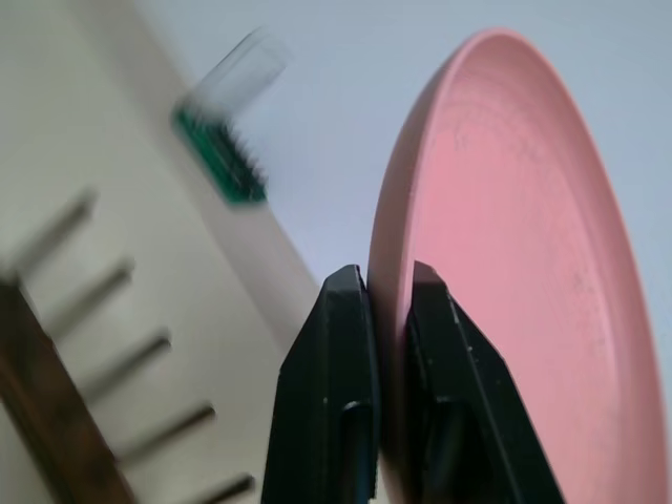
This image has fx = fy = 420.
Estimate depth: the point at <65, 408>. A rough figure will do. 9 inches
Compared with the point at <396, 247>, is the point at <275, 235> closer to the camera? no
If I'm looking through this camera, how far away is the point at <455, 141>? A rough figure will do. 5 inches
Does the gap between the lens and the point at <450, 179> exceed 6.8 inches? no
